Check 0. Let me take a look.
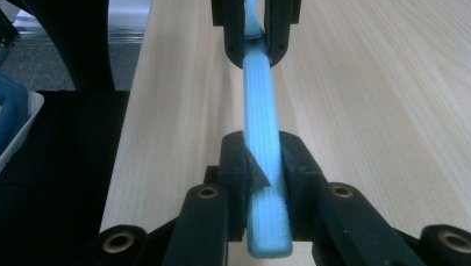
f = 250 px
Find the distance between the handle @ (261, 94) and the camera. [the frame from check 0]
100 millimeters
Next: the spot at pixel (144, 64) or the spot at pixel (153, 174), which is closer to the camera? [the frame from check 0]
the spot at pixel (153, 174)
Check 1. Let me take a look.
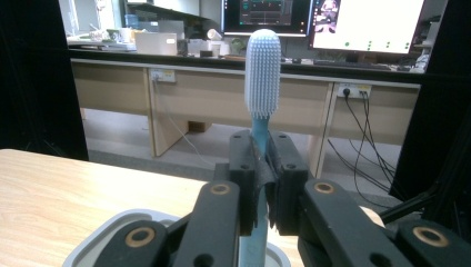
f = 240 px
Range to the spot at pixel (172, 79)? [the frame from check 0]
185 millimeters
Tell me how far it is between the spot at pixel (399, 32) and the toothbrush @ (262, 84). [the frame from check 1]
1770 millimeters
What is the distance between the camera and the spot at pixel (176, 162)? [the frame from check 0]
147 millimeters
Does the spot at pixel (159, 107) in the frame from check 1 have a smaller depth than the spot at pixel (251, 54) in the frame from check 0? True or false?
false
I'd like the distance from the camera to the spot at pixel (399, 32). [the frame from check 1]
1439 millimeters
